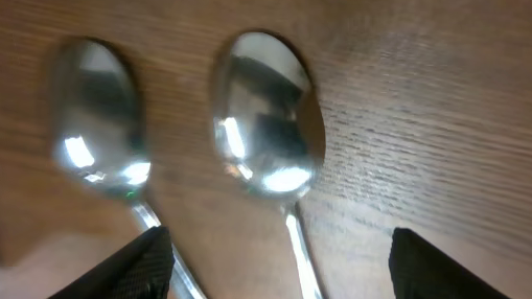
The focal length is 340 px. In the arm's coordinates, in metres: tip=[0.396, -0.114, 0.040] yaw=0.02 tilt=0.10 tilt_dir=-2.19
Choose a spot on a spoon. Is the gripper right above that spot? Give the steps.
Spoon: at (267, 115)
Where the gripper would land: (284, 149)
Error right in the image ≈ -0.007 m
Error up in the image ≈ 0.014 m
Image right, in the arm's axes = (cos(yaw), sin(yaw)) = (cos(0.02), sin(0.02)) = (1.000, 0.020)
Image up, in the arm's axes = (-sin(yaw), cos(yaw)) = (-0.020, 1.000)
Move = error right × image right + error up × image up = -0.007 × (1.000, 0.020) + 0.014 × (-0.020, 1.000) = (-0.007, 0.014) m
New position = tip + move = (0.396, -0.114) + (-0.007, 0.014) = (0.389, -0.100) m
Distance to move = √((-0.007)² + 0.014²) = 0.016 m
Lined up (within 0.02 m)? 0.016 < 0.02, so yes
